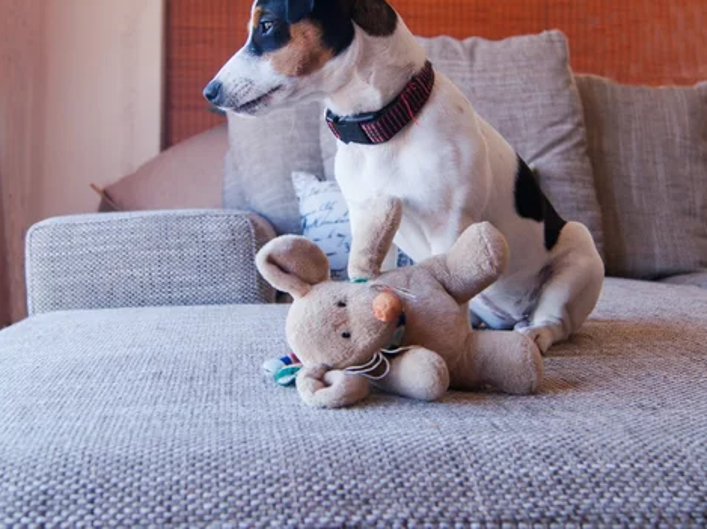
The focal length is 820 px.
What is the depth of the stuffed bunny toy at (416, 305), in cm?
83.6
